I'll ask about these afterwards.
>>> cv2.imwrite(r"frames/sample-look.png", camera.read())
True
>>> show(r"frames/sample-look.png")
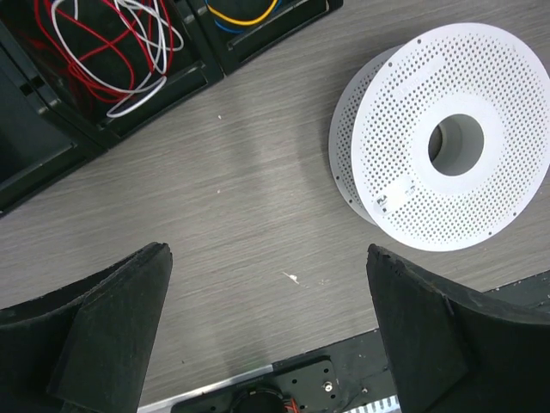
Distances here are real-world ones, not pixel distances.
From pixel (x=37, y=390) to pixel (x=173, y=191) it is 281 millimetres.
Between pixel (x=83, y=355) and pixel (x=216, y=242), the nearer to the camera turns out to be pixel (x=83, y=355).
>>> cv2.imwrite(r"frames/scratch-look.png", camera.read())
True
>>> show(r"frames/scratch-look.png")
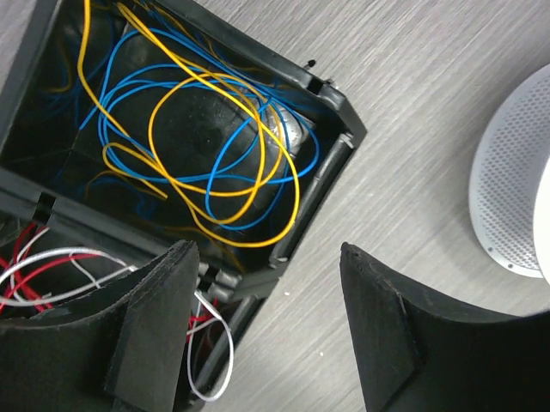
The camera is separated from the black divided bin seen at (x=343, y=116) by 182 millimetres.
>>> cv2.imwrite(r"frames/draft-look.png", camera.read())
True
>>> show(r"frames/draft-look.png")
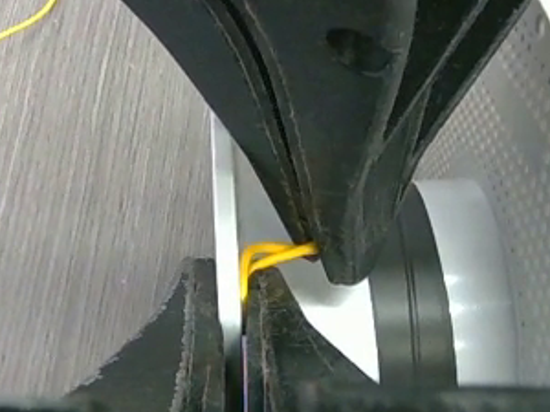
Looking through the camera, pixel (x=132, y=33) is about 353 millimetres away.
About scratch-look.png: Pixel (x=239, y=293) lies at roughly 198 millimetres from the camera.
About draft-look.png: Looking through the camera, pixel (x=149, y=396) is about 79 millimetres away.
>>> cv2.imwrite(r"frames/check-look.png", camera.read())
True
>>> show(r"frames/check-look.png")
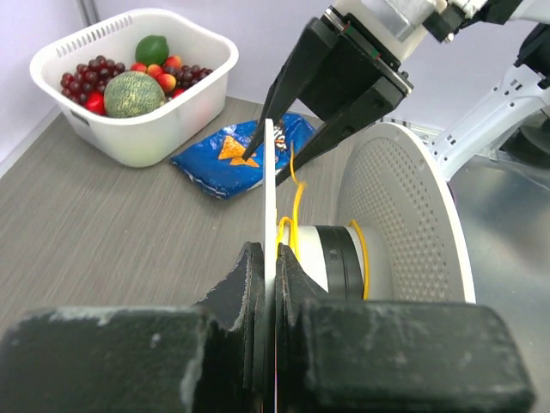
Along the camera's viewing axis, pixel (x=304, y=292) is 89 millimetres out.
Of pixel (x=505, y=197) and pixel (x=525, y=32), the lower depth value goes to pixel (x=525, y=32).
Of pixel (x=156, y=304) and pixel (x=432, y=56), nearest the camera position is pixel (x=156, y=304).
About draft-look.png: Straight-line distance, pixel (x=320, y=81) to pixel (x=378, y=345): 91 millimetres.
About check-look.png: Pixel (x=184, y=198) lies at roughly 650 millimetres from the camera.
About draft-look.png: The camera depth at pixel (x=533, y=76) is 159 millimetres.
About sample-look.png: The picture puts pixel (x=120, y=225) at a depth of 336 millimetres.
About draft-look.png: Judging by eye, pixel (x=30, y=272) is 317 millimetres from the camera.
